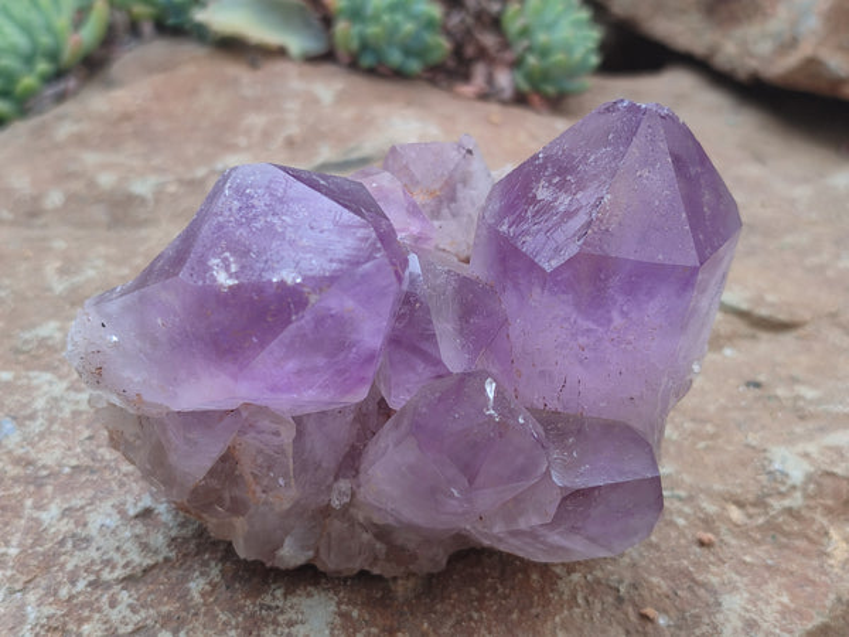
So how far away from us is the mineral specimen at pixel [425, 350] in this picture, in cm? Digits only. 21.2
